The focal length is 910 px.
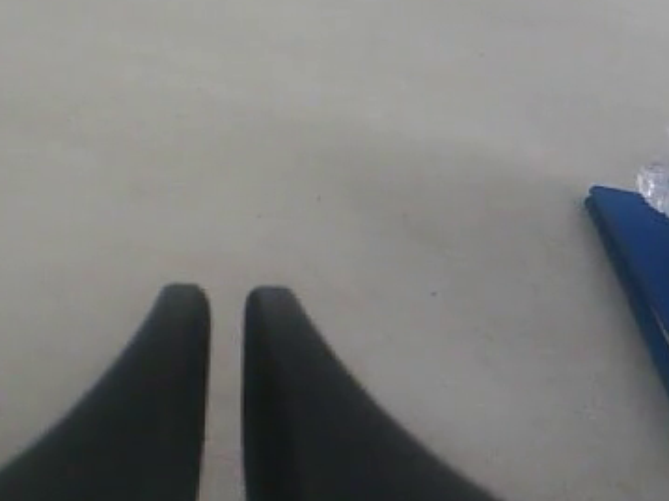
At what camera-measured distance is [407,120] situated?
46.2 cm

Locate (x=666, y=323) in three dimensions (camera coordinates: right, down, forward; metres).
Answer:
(0.123, 0.026, 0.365)

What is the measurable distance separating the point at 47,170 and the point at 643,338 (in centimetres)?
24.9

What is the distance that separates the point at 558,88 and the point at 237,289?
0.868ft

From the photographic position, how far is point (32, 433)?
28.1 cm

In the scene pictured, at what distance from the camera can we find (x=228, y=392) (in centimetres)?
31.3

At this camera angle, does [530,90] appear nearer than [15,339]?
No

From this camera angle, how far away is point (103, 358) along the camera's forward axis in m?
0.307

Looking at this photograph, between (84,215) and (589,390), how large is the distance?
0.202 meters

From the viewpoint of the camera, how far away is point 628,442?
0.351 m

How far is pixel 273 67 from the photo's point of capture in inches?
18.21

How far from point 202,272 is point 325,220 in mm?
66

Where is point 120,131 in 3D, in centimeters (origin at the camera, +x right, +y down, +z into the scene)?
(-9.4, -5.2, 39.2)

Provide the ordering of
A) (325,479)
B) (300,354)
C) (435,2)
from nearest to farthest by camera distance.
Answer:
(325,479) → (300,354) → (435,2)

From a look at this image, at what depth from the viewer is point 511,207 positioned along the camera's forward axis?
0.431 m

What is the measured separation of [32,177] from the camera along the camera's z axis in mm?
357

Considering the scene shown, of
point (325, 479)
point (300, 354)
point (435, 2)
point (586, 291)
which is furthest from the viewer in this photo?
point (435, 2)

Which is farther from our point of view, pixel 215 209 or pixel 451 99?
pixel 451 99

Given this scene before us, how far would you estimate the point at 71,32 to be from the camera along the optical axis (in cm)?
43.6

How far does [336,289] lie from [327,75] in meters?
0.153

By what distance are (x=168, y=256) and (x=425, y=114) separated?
17.9 cm

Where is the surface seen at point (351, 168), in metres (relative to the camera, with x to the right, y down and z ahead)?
(0.008, -0.037, 0.420)
